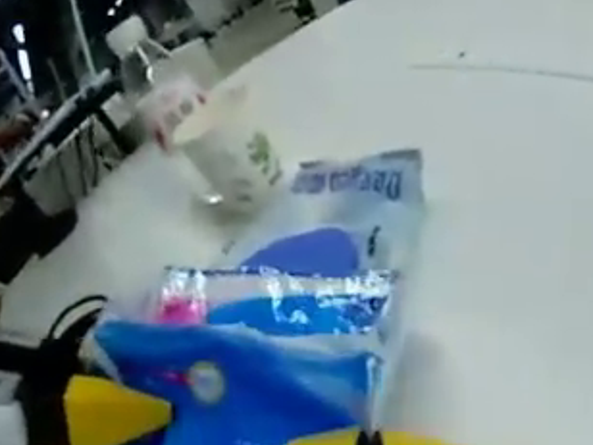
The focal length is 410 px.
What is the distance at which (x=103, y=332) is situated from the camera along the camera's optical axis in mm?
162

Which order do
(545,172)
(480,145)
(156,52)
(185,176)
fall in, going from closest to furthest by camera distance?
(545,172) → (480,145) → (156,52) → (185,176)

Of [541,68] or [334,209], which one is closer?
[334,209]

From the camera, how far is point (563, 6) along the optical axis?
1.251ft

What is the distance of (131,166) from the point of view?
617 mm

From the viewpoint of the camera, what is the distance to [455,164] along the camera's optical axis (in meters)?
0.244

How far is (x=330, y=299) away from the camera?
0.162m

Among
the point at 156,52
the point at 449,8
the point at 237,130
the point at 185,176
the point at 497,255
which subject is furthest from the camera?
the point at 449,8

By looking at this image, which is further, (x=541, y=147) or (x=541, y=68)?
(x=541, y=68)

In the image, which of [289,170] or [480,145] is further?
[289,170]

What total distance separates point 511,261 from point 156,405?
0.568 ft

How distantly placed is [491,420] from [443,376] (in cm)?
2.9

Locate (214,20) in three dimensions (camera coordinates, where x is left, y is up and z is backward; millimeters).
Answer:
(1182, 2696, -4868)

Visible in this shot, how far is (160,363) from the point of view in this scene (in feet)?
0.515

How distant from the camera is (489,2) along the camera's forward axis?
1.576 ft

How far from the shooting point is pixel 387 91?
37.1cm

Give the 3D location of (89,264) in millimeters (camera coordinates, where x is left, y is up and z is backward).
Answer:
(240, -43, -419)

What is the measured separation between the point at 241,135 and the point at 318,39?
484mm

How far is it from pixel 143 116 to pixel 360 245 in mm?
214

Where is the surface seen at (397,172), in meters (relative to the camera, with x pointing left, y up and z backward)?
(-0.058, 0.030, -0.228)

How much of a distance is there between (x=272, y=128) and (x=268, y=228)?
0.198 m

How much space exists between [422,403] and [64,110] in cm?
65.6

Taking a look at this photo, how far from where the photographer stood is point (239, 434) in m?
0.141
